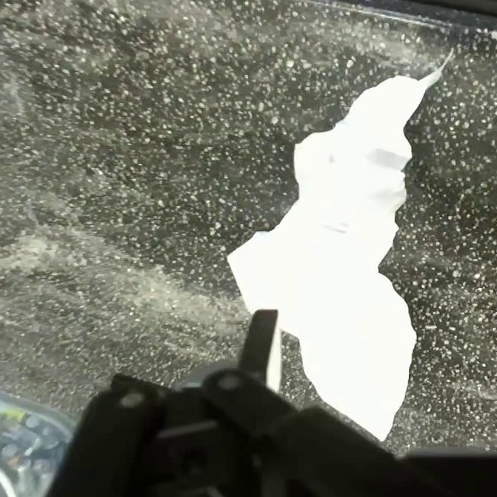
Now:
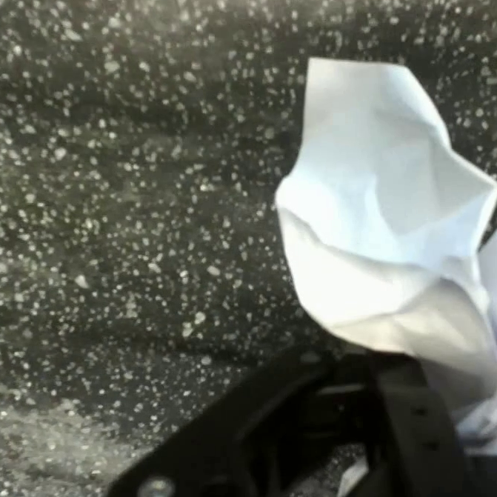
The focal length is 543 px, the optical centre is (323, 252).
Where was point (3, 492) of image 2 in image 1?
[131, 313]
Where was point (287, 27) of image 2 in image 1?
[243, 82]
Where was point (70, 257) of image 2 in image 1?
[154, 190]
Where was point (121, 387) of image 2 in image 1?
[183, 259]
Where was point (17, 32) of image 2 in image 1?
[124, 84]
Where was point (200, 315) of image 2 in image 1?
[217, 224]
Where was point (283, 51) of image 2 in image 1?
[242, 93]
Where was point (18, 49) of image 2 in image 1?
[125, 92]
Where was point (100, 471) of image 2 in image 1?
[176, 305]
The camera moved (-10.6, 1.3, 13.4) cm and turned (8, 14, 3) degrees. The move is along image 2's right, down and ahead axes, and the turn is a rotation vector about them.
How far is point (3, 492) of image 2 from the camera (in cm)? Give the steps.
Match in image 1: (131, 313)
Lens distortion: small
Corrected for the turn = (131, 313) rotated by (-8, -14, -3) degrees = (-39, 421)
Shift in y = 421 − 492 = -71 px
Pixels from centre = 421 − 252 = 169 px
Depth = (focal length × move down − pixels from centre × move ahead) / shift = (543 × 1.3 − 169 × 13.4) / (-71) = (705.9 − 2264.6) / (-71) = -1558.7 / (-71) = 22.0 cm
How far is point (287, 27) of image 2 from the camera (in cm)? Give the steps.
Match in image 1: (243, 82)
Lens distortion: small
Corrected for the turn = (243, 82) rotated by (-8, -14, -3) degrees = (97, 162)
Shift in x = 97 − 287 = -190 px
Pixels from centre = 97 − 323 = -226 px
Depth = (focal length × move right − pixels from centre × move ahead) / shift = (543 × (-10.6) − (-226) × 13.4) / (-190) = (-5755.8 − (-3028.4)) / (-190) = -2727.4 / (-190) = 14.4 cm
